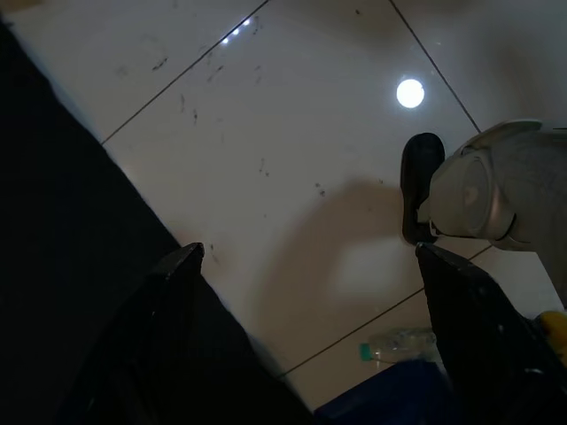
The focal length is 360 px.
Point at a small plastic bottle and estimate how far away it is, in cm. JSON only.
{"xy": [399, 346], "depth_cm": 58.9}
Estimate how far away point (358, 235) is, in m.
0.60
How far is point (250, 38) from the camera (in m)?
0.58
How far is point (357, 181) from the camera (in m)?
0.59
